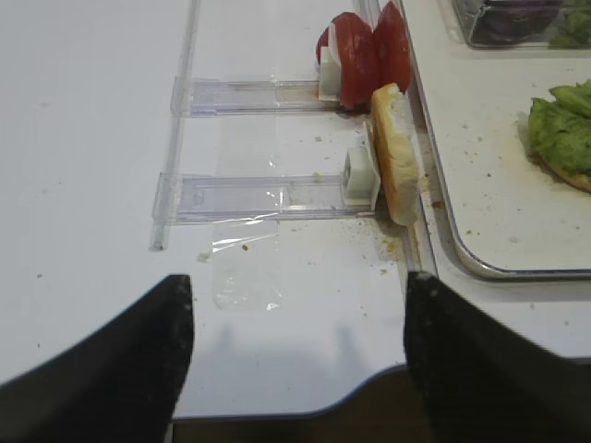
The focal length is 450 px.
Input: Distance from the end of the fingers to the tomato slice at 391,41, please. I need it in inches. Round it.
Output: 11 inches
